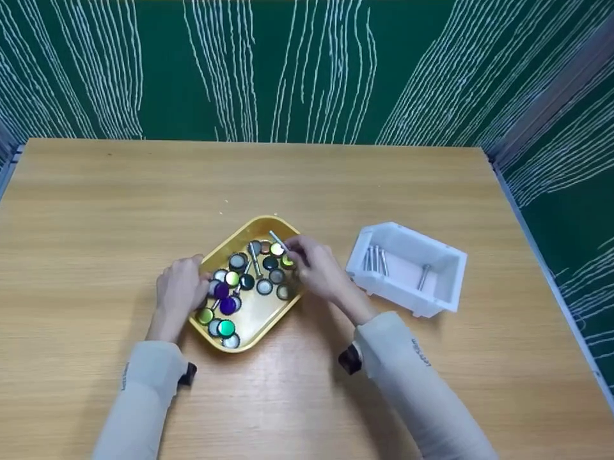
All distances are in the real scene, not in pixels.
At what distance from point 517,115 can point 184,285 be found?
0.826 metres

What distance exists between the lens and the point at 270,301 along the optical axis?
60.6 centimetres

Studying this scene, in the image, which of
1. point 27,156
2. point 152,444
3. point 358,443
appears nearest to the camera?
point 152,444

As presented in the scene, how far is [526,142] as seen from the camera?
2.884ft

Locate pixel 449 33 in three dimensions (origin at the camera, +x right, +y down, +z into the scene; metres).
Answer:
(0.251, -0.350, 0.649)

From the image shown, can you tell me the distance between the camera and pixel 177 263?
0.518 m

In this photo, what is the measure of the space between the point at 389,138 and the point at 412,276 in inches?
14.05

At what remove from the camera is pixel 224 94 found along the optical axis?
2.250ft

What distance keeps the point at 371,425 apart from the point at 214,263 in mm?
363

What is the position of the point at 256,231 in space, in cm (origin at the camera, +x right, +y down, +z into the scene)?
(-9.9, 0.2, 65.3)

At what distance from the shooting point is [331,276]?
501 millimetres

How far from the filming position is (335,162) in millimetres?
818

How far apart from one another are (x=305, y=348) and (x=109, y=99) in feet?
2.067

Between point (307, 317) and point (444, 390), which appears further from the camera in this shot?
point (307, 317)

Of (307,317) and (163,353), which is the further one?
(307,317)

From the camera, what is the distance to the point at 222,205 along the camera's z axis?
704mm

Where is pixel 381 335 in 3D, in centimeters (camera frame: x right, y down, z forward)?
(9.3, 13.3, 44.3)

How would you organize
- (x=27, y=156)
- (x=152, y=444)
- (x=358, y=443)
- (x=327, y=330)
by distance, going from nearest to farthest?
(x=152, y=444)
(x=358, y=443)
(x=327, y=330)
(x=27, y=156)

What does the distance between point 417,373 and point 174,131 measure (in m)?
0.678

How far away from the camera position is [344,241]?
719 mm

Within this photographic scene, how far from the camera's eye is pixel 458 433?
1.221ft

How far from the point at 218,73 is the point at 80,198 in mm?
378

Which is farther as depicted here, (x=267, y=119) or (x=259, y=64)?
(x=267, y=119)
